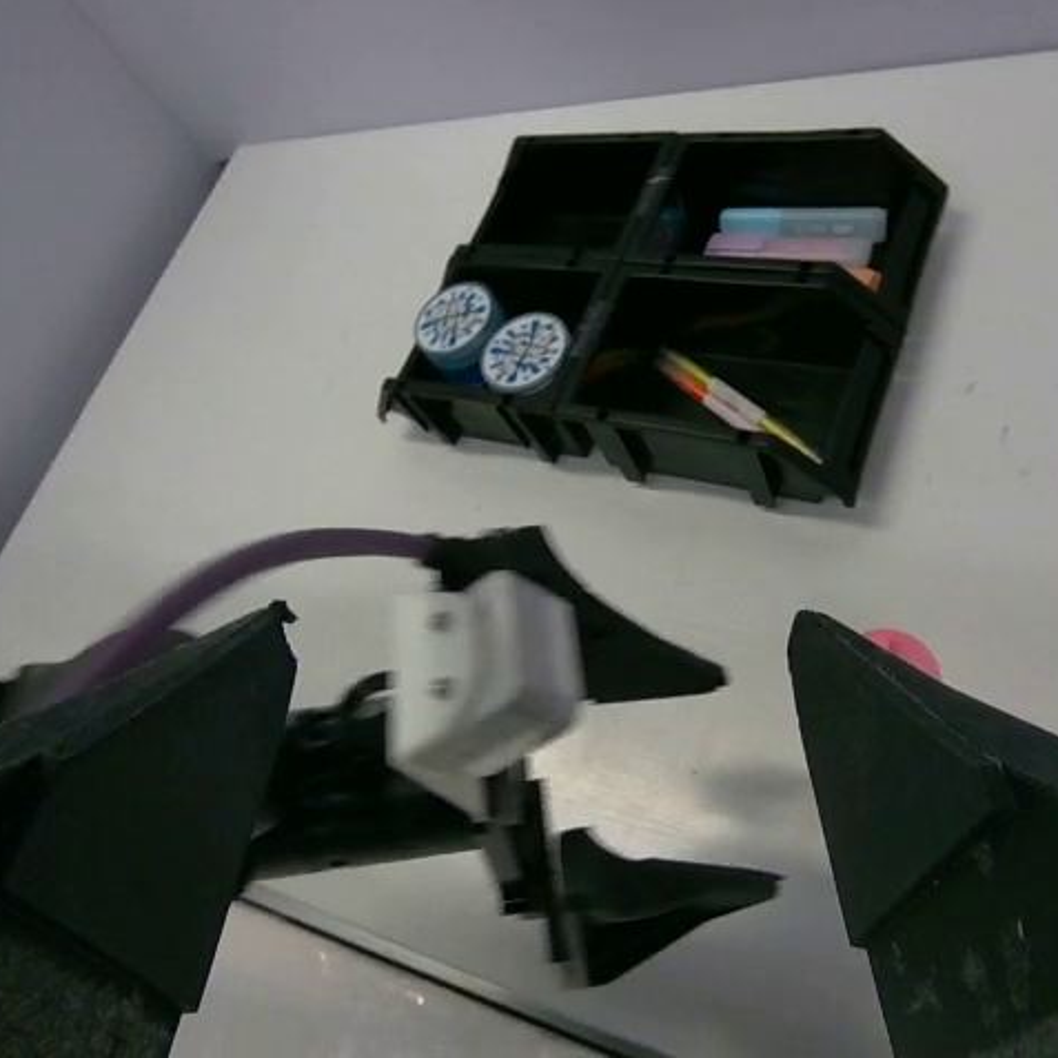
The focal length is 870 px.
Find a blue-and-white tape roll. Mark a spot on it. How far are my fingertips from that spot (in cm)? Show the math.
Where the fingertips would meet: pixel (537, 631), depth ≈ 14.9 cm
Blue-and-white tape roll: pixel (460, 320), depth ≈ 61.1 cm
Ahead = object depth - fingertip depth = 61.1 - 14.9 = 46.2 cm
Right of the fingertips ≈ -7.3 cm
Down from the fingertips ≈ -15.9 cm
Straight-line distance = sqrt(ahead^2 + right^2 + down^2) = sqrt(46.2^2 + (-7.3)^2 + (-15.9)^2) = 49.4 cm
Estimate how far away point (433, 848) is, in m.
0.288
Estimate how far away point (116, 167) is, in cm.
92.5
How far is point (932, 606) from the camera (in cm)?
47.6
